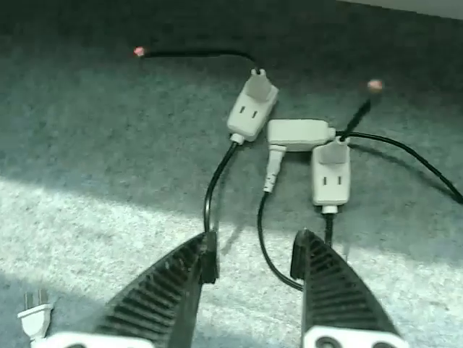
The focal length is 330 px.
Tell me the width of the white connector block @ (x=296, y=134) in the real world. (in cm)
around 2.8 cm
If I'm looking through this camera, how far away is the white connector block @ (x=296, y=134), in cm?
around 26.4 cm
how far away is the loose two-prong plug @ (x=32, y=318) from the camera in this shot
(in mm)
around 273 mm
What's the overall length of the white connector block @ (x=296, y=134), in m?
around 0.057 m
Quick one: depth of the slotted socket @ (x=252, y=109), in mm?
around 282 mm
